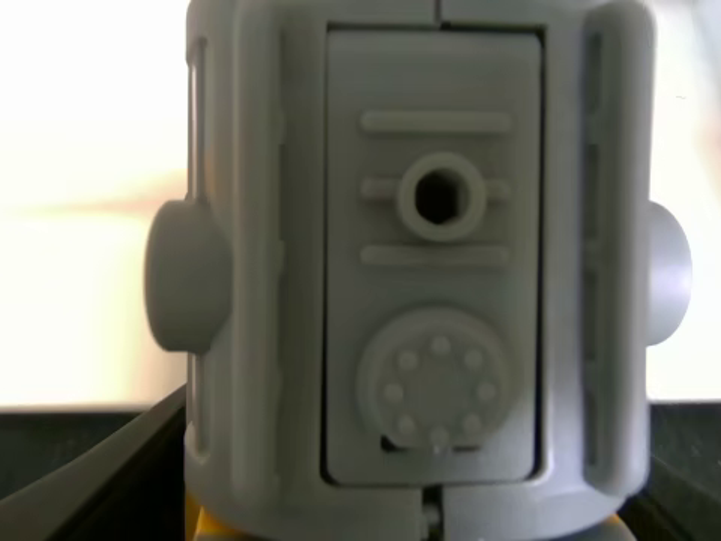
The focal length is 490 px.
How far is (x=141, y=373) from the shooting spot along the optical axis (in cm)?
13.5

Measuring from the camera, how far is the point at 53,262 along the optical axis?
0.484 ft

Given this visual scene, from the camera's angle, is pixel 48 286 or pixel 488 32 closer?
pixel 488 32

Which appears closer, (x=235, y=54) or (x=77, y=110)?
(x=235, y=54)

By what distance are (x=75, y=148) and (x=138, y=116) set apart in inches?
0.93

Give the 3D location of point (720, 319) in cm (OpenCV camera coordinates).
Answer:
(10.0, 1.4, 13.8)

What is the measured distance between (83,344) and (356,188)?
118 mm

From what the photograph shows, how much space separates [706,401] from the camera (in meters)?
0.133

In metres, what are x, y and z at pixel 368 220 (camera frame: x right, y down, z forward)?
(0.001, -0.006, 0.058)

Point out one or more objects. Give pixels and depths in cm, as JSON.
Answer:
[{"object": "gray toy", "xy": [422, 256], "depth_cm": 5.8}]

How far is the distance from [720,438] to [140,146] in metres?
0.192

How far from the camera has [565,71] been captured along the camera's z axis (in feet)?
0.197

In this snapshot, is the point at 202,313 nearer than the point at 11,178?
Yes

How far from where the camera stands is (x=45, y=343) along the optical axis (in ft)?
0.456

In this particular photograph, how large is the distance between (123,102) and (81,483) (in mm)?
144

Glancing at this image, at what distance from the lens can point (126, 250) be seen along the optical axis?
14.8 centimetres

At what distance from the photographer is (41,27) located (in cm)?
17.9

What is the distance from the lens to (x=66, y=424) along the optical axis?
134 millimetres
